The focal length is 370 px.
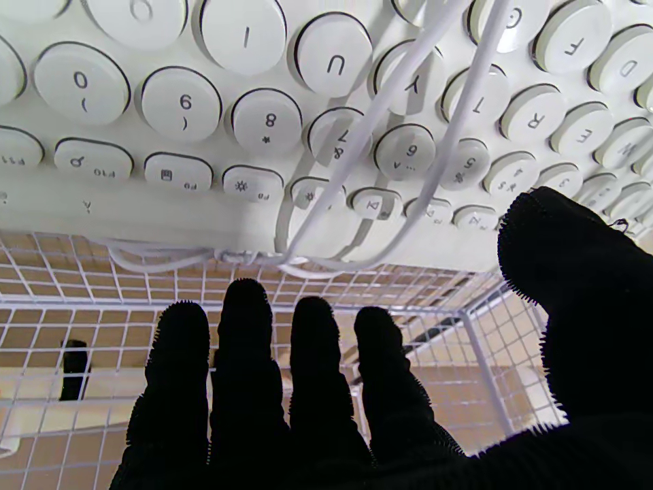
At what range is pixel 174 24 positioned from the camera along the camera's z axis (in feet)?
0.23

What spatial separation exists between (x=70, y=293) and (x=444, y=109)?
0.19 m

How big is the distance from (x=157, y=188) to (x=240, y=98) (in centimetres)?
3.5

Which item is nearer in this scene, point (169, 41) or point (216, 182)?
point (169, 41)

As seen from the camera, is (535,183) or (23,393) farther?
(23,393)

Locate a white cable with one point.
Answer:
(372, 119)

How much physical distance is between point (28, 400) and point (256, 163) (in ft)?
1.19

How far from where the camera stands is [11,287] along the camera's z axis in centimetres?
17.9

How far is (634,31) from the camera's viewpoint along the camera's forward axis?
7.9 centimetres

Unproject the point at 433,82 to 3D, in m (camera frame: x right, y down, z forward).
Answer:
(0.025, -0.037, 0.084)

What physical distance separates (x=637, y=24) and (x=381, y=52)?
59 mm

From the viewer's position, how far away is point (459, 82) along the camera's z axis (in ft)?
0.28

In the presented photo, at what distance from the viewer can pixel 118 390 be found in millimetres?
359

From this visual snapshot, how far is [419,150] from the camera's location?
0.10 metres

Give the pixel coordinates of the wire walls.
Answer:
(61, 326)

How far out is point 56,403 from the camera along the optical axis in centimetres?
34.2

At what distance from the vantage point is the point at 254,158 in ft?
0.32

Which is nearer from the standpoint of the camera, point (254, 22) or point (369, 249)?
point (254, 22)

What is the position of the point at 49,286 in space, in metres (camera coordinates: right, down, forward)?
(-0.129, 0.020, 0.181)
